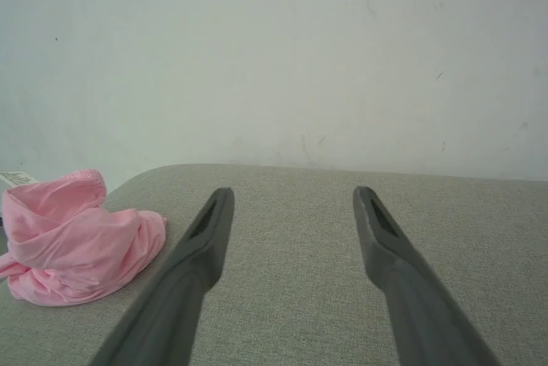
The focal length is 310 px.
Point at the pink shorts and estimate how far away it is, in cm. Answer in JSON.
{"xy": [74, 246], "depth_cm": 24.0}
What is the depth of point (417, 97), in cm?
53.2
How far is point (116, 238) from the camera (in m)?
0.265
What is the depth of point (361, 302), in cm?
25.2
